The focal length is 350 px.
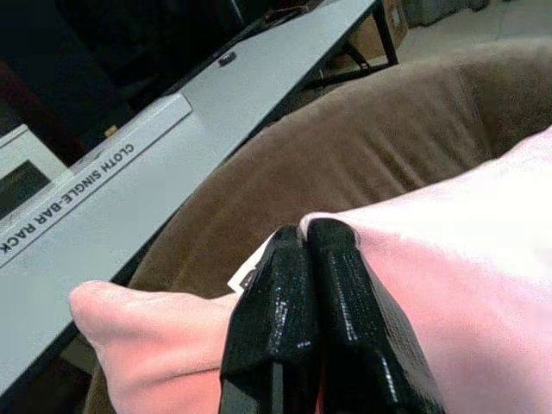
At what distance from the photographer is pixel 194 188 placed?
0.569m

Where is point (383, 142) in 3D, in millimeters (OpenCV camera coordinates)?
(149, -86, 490)

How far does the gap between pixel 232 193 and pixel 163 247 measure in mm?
116

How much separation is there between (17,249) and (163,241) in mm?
451

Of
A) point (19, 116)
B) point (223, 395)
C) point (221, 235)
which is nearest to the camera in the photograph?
point (223, 395)

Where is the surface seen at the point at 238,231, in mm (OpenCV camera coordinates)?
(-49, 35, 457)

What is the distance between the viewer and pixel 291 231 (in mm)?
93

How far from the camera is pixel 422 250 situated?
10.5cm

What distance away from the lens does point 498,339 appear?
0.306ft

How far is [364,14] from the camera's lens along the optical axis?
0.876 meters

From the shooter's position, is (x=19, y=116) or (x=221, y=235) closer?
(x=221, y=235)

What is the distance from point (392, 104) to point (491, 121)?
0.131 meters

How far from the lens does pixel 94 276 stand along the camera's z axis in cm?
49.7

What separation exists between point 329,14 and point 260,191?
78.1cm

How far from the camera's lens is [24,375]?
1.329 ft

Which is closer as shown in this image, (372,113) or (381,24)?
(372,113)

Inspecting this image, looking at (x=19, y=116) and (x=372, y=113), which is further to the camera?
(x=19, y=116)

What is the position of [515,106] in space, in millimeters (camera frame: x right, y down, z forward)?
(315, -129, 460)

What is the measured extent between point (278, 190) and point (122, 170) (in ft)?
1.663

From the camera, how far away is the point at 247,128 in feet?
2.179

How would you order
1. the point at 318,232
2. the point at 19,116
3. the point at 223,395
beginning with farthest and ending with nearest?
1. the point at 19,116
2. the point at 318,232
3. the point at 223,395

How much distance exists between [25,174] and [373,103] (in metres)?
0.993

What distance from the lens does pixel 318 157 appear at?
1.609ft
